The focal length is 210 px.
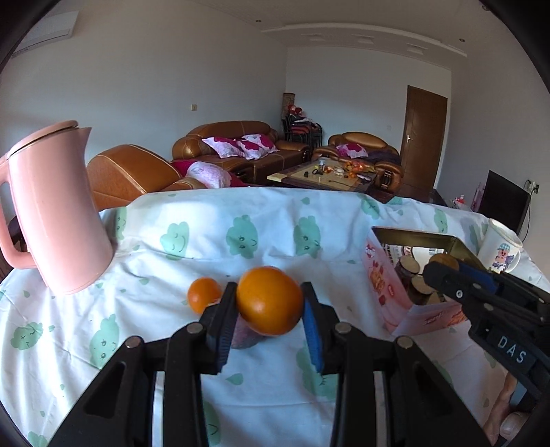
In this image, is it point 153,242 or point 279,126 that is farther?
point 279,126

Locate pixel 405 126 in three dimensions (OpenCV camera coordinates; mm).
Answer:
(2698, -2147, 3102)

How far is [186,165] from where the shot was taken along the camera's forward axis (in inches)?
49.49

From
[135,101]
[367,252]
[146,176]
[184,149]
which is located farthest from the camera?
[184,149]

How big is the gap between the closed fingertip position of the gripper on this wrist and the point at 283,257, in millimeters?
141

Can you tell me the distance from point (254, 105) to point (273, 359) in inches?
155.05

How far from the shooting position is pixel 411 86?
2611 mm

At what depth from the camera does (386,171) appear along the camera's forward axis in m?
2.812

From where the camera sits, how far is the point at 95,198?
117.3 cm

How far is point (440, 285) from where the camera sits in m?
0.109

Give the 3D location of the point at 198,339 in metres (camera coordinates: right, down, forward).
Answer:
(-0.027, 0.039, 0.069)

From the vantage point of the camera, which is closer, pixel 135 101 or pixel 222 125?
pixel 135 101

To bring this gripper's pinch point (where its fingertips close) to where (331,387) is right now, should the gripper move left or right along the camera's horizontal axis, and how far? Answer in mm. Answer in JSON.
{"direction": "right", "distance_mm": 51}

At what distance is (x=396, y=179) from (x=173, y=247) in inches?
135.40

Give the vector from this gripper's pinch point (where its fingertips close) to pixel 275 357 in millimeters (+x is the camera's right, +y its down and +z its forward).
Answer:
(6, 71, 31)

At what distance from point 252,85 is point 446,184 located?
3.982 m

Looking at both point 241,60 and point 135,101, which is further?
point 241,60

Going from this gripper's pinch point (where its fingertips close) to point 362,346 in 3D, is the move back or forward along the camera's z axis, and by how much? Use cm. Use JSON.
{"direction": "back", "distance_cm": 6.9}

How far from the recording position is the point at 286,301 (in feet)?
0.317

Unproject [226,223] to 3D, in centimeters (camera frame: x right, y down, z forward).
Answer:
(-5.8, -1.6, 28.9)

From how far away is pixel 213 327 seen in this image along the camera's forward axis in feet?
0.246

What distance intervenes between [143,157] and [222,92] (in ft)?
7.664

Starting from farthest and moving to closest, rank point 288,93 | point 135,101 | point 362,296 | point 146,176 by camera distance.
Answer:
1. point 288,93
2. point 135,101
3. point 146,176
4. point 362,296

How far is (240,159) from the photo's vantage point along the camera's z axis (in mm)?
2148

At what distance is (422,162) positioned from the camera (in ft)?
10.670

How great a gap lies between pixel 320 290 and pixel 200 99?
2987 mm

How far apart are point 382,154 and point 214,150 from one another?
2.737m
